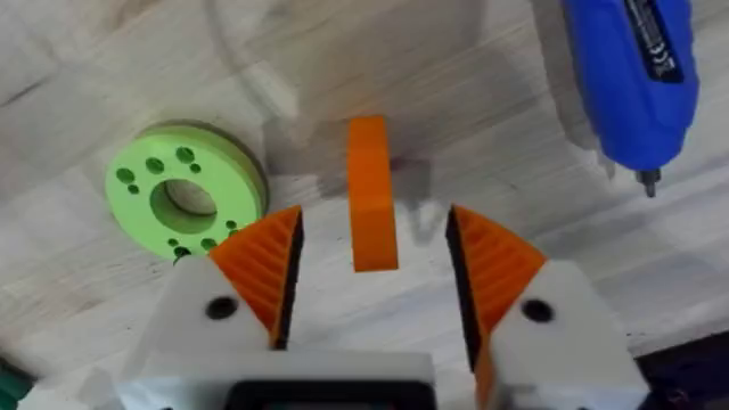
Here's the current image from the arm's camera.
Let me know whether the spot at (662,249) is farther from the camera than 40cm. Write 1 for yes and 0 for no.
0
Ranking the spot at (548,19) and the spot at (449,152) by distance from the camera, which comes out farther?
The spot at (449,152)
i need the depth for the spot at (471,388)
35.8cm
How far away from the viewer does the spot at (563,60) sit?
22.0cm
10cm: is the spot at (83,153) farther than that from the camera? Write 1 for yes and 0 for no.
1
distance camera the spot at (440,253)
28.5cm
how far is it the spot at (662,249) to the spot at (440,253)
15.1cm
